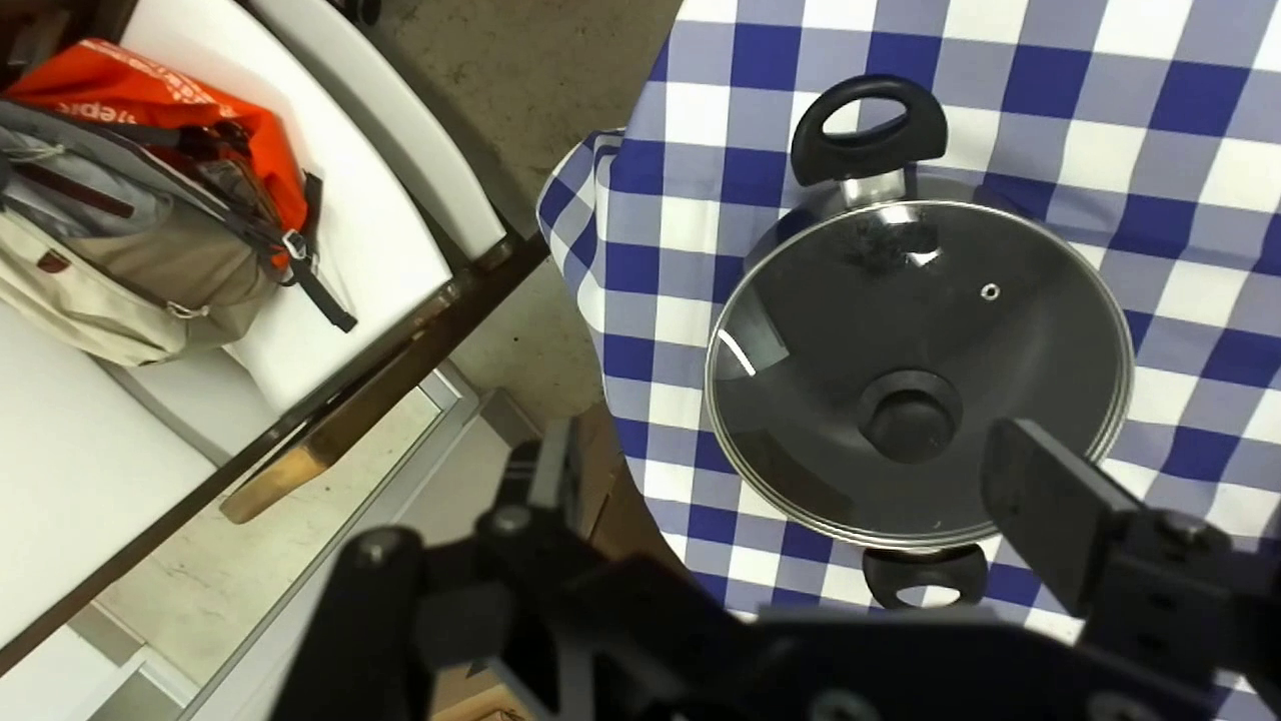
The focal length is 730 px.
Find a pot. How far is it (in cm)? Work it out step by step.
Pixel: (923, 321)
Edge pixels: (763, 497), (1020, 214)
Apparent size = sqrt((1020 - 763)**2 + (497 - 214)**2) = 382 px
True size ~ 24.2 cm
Distance = focal length * true size / apparent size = 730 * 24.2 / 382 = 46.2 cm
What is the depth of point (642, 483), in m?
0.693
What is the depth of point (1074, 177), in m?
0.485
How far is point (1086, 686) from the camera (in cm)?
7.5
